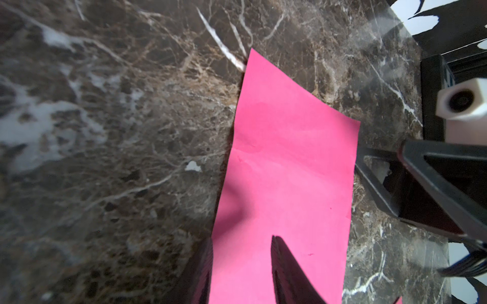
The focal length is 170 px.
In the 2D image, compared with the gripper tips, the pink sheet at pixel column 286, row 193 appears higher.
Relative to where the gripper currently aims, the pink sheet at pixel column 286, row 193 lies 3.5 cm to the right and 0.2 cm up.
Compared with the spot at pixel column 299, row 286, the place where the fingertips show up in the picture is higher.
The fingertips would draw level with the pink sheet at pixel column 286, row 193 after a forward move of 3.7 cm.
